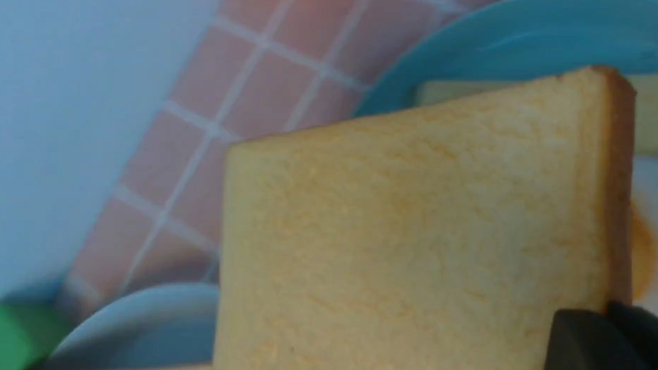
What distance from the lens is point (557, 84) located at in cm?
12.0

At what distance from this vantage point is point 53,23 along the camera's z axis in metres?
0.28

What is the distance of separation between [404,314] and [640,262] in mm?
134

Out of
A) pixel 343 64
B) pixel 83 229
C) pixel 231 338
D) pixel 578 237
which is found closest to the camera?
pixel 578 237

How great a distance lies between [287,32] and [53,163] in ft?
0.43

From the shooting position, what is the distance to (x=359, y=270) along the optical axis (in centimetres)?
13.5

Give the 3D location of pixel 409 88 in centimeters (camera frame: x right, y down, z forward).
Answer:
(3.6, -4.4, 28.5)

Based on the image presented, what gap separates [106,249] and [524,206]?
279mm

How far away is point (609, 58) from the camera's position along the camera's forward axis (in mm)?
262

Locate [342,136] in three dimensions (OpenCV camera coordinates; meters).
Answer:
(0.003, -0.011, 0.144)

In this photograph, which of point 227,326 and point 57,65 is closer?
point 227,326

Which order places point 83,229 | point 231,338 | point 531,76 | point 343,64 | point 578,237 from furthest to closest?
point 83,229 > point 343,64 > point 531,76 > point 231,338 > point 578,237

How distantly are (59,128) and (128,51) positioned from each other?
50 millimetres

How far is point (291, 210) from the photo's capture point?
0.485 ft

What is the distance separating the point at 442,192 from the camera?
0.13 m

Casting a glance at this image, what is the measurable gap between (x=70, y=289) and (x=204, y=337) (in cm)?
9.8

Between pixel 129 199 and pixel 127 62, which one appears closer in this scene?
pixel 127 62

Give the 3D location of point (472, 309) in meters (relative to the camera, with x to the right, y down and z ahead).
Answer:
(0.027, 0.024, 0.119)

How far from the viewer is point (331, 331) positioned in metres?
0.14

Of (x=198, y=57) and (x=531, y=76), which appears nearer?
(x=531, y=76)

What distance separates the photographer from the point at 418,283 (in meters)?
0.13

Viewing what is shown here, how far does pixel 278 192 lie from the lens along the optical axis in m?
0.15
